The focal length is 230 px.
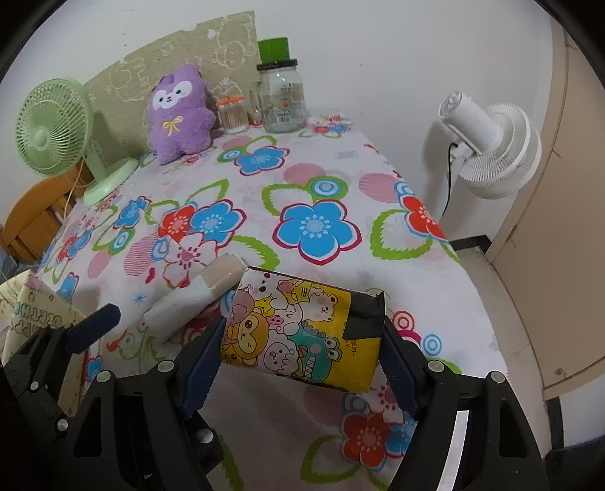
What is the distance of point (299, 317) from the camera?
0.331 ft

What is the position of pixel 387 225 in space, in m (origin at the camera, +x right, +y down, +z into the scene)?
(0.083, -0.032, 0.211)

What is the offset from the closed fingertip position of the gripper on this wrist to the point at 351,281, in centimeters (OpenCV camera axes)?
(3.9, -1.9, 4.8)

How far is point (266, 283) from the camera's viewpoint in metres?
0.115

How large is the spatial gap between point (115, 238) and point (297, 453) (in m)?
0.332

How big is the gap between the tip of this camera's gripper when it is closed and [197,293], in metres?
0.088

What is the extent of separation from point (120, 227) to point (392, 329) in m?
0.360

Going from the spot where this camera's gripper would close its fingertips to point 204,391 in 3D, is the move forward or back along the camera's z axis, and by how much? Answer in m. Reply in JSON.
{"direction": "back", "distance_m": 0.054}

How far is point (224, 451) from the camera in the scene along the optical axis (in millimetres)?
105

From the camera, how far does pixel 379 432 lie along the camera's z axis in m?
0.106

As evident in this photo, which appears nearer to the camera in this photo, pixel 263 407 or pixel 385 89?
pixel 263 407

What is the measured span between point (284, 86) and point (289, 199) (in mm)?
237

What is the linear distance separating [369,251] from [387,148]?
51.9 centimetres

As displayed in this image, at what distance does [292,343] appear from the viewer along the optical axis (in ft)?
0.308

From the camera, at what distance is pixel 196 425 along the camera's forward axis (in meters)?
0.064

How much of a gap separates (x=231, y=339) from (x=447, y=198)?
686 millimetres

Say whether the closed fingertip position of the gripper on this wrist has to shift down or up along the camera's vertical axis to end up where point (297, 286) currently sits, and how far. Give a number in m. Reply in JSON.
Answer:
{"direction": "up", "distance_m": 0.023}

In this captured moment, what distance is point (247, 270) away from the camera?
4.76 inches

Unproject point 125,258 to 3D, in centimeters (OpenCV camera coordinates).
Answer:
(-21.0, 0.0, 22.2)

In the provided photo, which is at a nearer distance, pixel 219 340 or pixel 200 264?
pixel 219 340

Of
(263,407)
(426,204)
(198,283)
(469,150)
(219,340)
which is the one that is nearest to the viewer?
(219,340)

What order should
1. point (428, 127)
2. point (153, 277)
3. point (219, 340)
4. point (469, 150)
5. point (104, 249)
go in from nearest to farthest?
point (219, 340) → point (153, 277) → point (104, 249) → point (469, 150) → point (428, 127)

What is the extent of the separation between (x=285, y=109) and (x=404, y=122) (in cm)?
36.6

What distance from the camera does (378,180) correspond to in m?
0.260

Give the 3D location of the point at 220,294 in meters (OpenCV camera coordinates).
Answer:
(-0.062, 0.028, 0.171)

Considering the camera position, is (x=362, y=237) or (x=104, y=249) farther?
(x=104, y=249)

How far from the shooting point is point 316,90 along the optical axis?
1.423 feet
